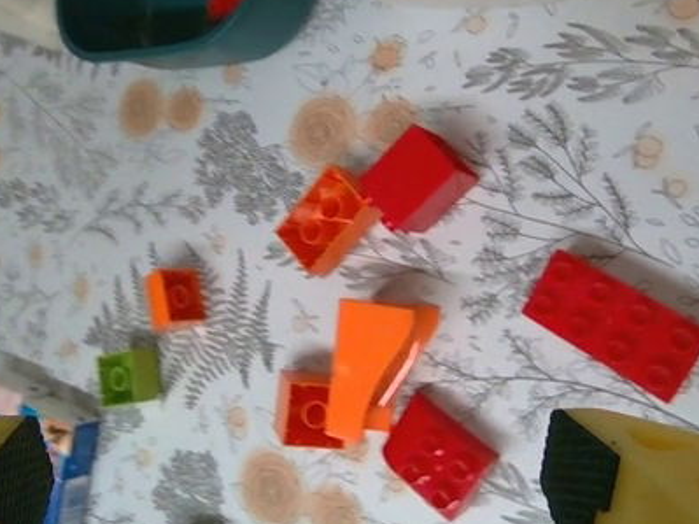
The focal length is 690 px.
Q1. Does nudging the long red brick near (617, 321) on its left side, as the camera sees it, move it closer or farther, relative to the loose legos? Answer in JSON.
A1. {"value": "farther"}

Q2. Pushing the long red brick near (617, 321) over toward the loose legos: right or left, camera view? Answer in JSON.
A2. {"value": "left"}

